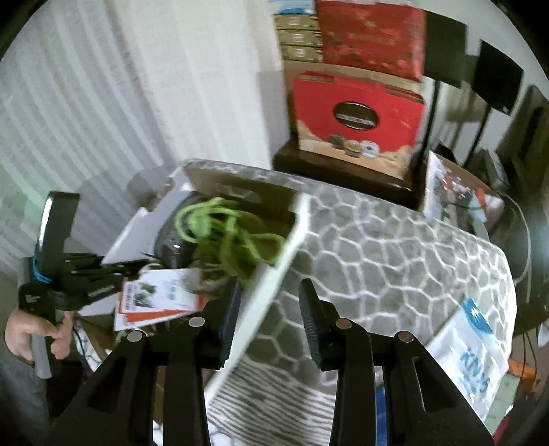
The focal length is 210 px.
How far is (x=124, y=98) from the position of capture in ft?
0.827

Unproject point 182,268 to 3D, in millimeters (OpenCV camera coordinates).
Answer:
(-91, 43, 203)

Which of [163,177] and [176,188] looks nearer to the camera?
[176,188]

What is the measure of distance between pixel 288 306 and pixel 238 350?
66mm

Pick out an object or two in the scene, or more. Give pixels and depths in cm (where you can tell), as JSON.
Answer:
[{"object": "green cord", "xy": [219, 229]}, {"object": "red gift bag", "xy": [359, 112], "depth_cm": 41.3}]

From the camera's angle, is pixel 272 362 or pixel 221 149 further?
pixel 221 149

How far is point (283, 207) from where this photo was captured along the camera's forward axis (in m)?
0.223

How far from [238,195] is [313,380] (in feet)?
0.710

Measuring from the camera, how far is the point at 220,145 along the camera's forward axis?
0.432 m

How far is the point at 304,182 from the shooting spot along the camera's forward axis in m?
0.285

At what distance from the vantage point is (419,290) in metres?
0.180

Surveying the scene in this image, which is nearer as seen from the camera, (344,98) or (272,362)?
(272,362)

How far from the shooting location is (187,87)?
293 mm

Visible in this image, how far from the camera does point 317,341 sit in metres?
0.071

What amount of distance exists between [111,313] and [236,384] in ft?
0.595

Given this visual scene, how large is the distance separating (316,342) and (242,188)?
193mm

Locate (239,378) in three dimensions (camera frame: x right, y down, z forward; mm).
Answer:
(-29, 143, 161)

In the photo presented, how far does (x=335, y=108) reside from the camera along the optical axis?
436 mm
